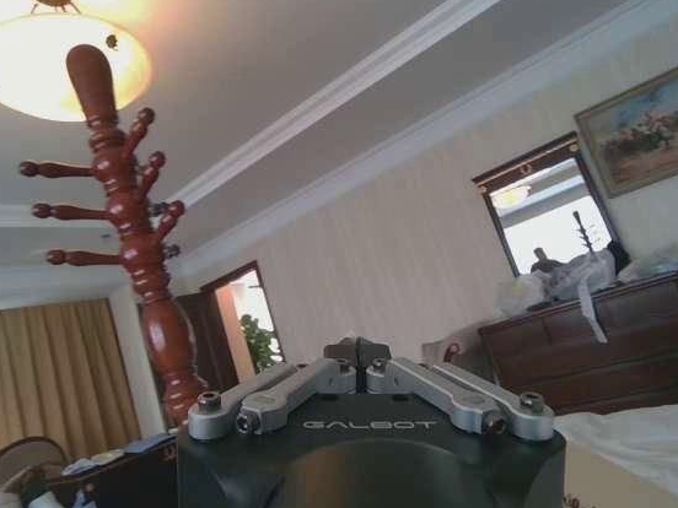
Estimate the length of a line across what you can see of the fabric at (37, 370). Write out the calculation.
True size: about 118.6 cm
Opposite edges: (30, 308), (45, 435)
Size in the image = sqrt((45 - 30)^2 + (435 - 308)^2) = 128 px
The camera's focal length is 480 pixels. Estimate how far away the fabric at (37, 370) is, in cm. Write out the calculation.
Distance = focal length * true size / size in the image = 480 * 118.6 / 128 = 444.8 cm
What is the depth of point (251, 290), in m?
5.106
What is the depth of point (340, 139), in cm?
368.9
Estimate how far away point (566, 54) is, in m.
3.276
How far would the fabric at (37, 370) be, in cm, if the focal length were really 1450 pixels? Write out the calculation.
Distance = focal length * true size / size in the image = 1450 * 118.6 / 128 = 1343.5 cm
